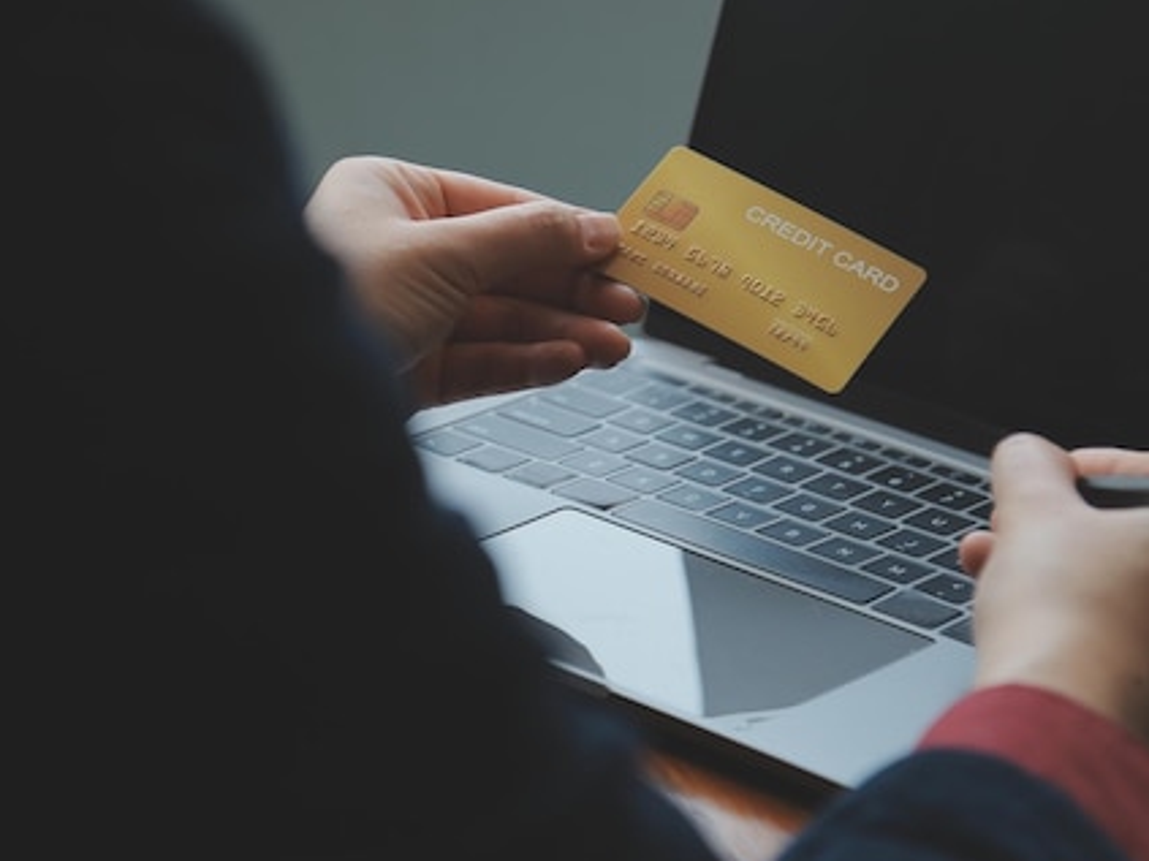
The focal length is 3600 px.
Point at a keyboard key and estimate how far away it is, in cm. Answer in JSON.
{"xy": [753, 550], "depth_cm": 107.9}
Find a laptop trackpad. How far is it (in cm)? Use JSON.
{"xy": [680, 620], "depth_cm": 103.5}
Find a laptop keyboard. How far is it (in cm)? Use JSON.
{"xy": [759, 492], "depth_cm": 112.1}
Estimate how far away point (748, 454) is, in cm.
115.2
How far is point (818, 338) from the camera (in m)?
1.085
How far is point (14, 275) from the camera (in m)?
0.707
